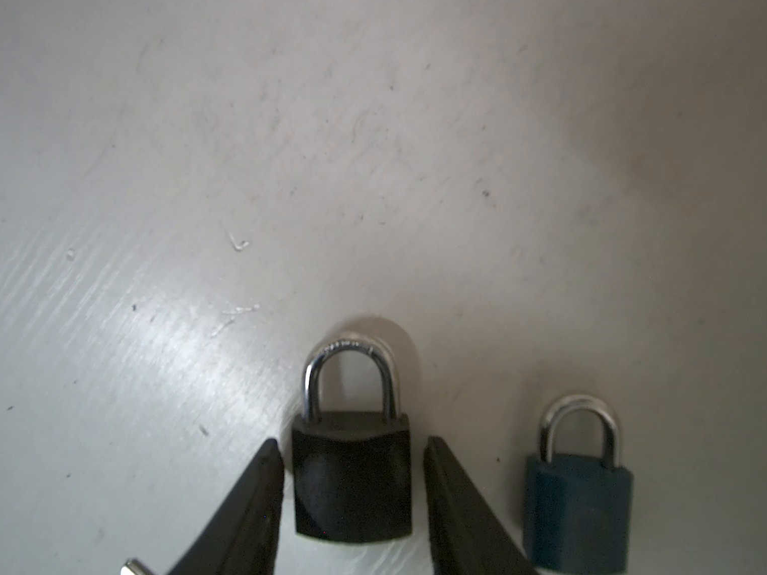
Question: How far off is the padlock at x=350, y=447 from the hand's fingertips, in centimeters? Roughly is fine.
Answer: 1 cm

